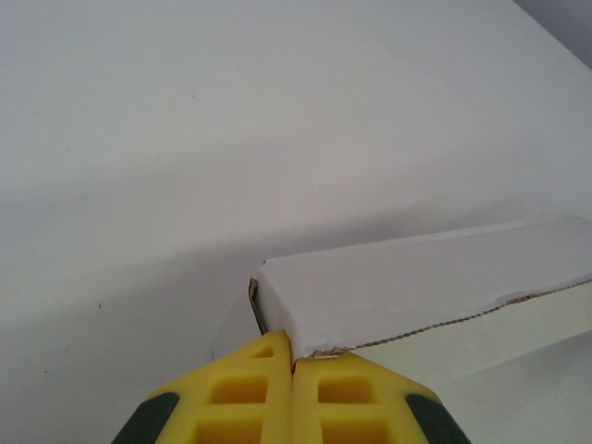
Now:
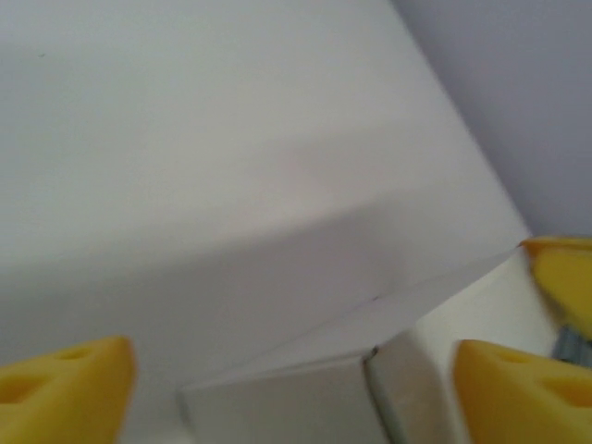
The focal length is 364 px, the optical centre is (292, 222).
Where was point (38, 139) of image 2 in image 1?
[190, 128]
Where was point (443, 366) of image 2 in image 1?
moved
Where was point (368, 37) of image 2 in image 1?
[478, 14]
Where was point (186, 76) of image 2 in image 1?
[290, 77]
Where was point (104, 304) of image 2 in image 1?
[229, 229]
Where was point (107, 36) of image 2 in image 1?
[233, 60]
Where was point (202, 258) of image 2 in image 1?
[301, 204]
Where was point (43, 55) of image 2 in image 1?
[194, 78]
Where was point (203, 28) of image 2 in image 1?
[305, 40]
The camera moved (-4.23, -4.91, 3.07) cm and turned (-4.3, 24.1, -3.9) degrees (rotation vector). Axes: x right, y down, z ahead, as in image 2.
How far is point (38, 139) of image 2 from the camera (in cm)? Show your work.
In image 1: (190, 128)
Lens distortion: small
With the camera's turn undone = (190, 128) rotated by (4.3, -24.1, 3.9) degrees = (-6, 55)
Disparity in y = 55 - 139 = -84 px
Pixels from centre = 55 - 222 = -167 px
Depth = (focal length * move down - pixels from centre * move ahead) / disparity = (364 * (-4.91) - (-167) * 3.07) / (-84) = (-1787.24 - (-512.69)) / (-84) = -1274.55 / (-84) = 15.2 cm
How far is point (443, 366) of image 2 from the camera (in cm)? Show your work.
In image 1: it moved, so can't triangulate
Depth by eye ~ 10.6 cm
